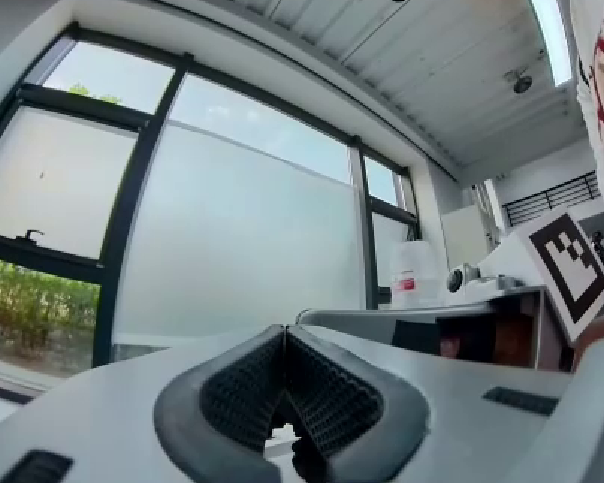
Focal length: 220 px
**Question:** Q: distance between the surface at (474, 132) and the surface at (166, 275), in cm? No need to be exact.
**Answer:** ~349 cm

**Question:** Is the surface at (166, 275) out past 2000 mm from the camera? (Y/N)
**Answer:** N

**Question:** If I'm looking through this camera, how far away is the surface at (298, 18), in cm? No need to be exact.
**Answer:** ~121 cm

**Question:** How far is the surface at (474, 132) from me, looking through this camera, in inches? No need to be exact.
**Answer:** ~90 in

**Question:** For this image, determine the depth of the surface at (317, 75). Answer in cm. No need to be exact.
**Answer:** ~152 cm

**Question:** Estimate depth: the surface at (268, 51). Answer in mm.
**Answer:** ~1259 mm

